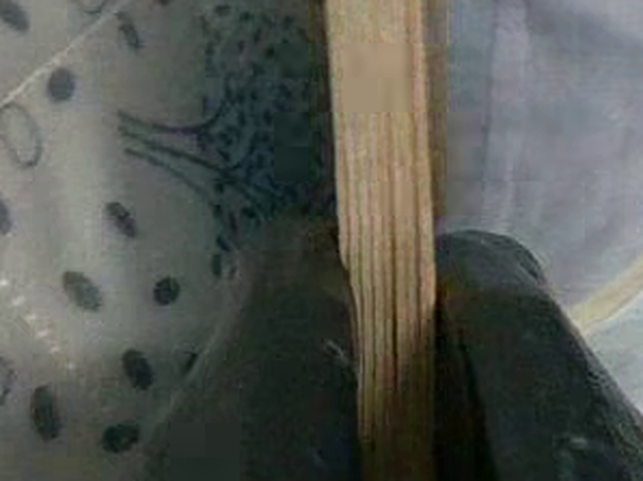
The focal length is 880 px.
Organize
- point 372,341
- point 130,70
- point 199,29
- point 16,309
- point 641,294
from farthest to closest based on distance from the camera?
point 641,294
point 199,29
point 130,70
point 16,309
point 372,341

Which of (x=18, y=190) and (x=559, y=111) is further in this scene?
(x=559, y=111)

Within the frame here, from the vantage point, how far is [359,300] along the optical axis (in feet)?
0.267

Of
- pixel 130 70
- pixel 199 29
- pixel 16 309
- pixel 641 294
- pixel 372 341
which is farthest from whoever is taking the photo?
pixel 641 294

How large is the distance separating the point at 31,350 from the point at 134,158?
38 millimetres

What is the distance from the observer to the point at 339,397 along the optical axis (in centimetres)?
6.6

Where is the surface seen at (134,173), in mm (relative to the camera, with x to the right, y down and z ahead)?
(-30, -11, 139)

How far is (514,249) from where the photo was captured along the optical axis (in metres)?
0.092

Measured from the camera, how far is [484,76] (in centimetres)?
21.9

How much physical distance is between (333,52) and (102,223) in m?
0.057

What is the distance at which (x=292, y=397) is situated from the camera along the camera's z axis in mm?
64

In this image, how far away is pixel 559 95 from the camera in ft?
0.688

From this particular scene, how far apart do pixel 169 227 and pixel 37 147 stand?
27 millimetres

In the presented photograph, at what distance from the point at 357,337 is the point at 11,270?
57 millimetres

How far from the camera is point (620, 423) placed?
65 millimetres

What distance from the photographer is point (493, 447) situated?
0.063 meters

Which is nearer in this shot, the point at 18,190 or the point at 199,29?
the point at 18,190

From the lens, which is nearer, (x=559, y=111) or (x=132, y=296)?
(x=132, y=296)

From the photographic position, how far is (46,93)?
0.419 feet

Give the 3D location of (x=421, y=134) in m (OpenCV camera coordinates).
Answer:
(0.010, -0.010, 0.084)

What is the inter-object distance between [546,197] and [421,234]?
13.6cm

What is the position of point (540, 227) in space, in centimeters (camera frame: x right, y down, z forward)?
(5.2, -0.3, 21.1)

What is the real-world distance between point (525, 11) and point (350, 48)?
5.61 inches
